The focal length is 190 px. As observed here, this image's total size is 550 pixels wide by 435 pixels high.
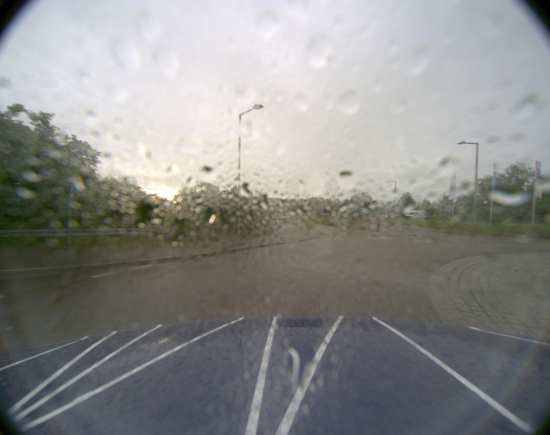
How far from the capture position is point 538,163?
71.3 feet

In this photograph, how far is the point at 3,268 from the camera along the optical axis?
18.6ft

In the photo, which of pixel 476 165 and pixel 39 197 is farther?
pixel 476 165

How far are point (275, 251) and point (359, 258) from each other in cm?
401

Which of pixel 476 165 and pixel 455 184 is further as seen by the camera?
pixel 455 184

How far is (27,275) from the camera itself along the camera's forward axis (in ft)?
17.3

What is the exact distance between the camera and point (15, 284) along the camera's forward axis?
192 inches

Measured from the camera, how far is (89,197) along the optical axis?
888 cm

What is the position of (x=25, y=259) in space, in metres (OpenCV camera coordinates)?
(-8.69, 1.37, 6.71)

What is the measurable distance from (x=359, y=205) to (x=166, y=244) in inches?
2032

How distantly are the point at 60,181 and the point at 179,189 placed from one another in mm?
16173

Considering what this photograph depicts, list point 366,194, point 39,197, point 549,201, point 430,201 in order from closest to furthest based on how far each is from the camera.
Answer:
point 39,197 < point 549,201 < point 430,201 < point 366,194

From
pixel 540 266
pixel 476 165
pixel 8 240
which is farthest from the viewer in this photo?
pixel 476 165

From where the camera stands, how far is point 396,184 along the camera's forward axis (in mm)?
36286

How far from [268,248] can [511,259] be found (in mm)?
9920

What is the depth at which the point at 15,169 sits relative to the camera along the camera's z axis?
9.26m

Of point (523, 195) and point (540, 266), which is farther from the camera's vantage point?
point (523, 195)

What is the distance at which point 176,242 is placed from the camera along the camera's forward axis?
10231mm

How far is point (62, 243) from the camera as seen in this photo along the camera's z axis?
8494 millimetres

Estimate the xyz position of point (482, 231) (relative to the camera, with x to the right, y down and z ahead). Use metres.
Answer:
(18.08, 1.03, 16.92)

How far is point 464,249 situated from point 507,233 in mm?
11135

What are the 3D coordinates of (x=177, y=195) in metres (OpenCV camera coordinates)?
(-11.18, -2.74, 21.92)

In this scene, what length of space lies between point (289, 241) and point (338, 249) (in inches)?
147
